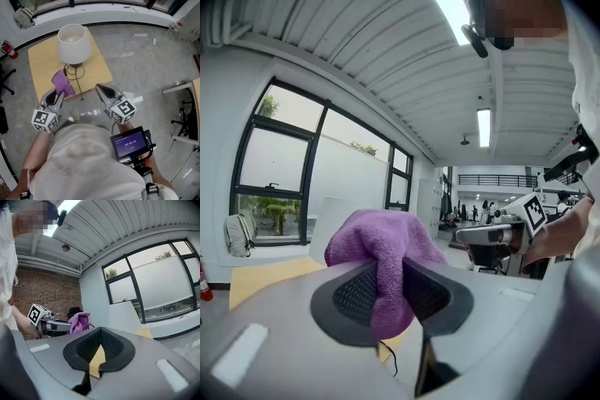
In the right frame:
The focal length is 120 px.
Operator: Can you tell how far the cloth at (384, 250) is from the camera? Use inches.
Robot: Roughly 3.7in.
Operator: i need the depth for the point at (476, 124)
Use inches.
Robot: About 79.8in.
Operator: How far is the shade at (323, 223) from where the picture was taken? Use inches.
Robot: I'd estimate 10.3in.
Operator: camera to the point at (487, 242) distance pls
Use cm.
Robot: Depth: 17.3cm.
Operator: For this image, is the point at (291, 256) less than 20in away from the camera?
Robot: no
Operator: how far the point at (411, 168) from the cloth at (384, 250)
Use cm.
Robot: Best guess: 349.9cm.
